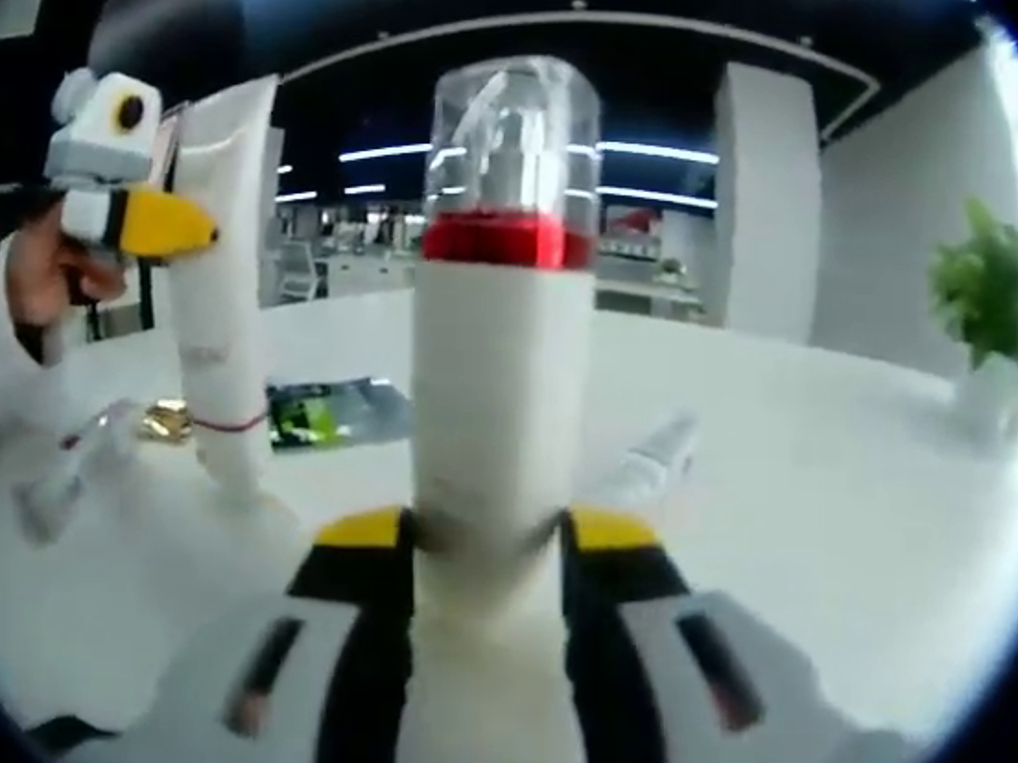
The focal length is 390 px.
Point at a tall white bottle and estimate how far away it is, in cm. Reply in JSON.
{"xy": [502, 277], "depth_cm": 7.4}
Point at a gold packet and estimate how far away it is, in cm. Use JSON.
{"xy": [166, 419], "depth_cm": 20.8}
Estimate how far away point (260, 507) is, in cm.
15.5
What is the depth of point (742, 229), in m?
2.08
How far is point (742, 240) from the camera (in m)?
2.09
